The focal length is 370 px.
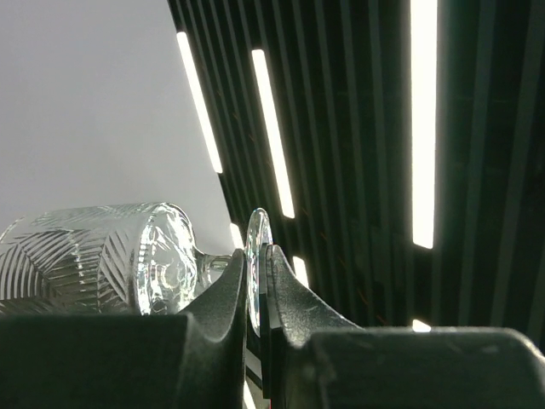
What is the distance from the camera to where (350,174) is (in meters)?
2.13

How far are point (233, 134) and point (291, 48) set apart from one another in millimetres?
963

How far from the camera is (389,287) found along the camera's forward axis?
228.6cm

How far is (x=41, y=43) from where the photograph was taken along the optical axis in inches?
23.00

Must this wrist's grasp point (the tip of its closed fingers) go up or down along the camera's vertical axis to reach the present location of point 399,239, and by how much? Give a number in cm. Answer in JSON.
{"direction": "down", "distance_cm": 17.1}

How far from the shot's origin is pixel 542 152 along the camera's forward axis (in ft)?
4.57

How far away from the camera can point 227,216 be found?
926 mm

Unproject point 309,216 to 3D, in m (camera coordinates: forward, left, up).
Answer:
(2.578, -0.254, -0.086)

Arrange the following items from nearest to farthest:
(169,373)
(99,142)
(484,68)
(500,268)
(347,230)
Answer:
(169,373), (99,142), (484,68), (500,268), (347,230)

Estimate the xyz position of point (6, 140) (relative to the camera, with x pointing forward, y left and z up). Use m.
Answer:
(0.587, 0.441, 0.106)

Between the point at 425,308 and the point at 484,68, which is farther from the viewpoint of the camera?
the point at 425,308

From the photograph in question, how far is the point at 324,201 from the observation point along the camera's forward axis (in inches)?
93.34

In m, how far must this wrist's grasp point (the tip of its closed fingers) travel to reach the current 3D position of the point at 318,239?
2.48

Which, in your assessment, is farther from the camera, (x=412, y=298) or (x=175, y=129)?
(x=412, y=298)

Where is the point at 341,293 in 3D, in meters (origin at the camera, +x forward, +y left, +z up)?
(2.690, -0.500, -0.646)

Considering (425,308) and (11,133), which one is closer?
(11,133)

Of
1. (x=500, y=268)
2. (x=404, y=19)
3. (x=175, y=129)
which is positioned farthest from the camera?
(x=500, y=268)

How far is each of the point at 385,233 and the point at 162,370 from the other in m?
2.18

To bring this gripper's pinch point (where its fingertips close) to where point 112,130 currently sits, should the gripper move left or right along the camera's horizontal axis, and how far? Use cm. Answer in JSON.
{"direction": "left", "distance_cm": 30.0}

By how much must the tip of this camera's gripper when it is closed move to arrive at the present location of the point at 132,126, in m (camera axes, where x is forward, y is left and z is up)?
(0.562, 0.270, 0.172)

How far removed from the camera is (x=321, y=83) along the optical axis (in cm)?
202.2

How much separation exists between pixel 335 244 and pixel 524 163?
1258 mm

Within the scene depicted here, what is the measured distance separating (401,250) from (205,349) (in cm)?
219.6

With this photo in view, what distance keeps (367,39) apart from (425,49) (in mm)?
372

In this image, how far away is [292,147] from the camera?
238.9cm

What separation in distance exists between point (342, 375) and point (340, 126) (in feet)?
6.82

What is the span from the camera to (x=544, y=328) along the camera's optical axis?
5.350 ft
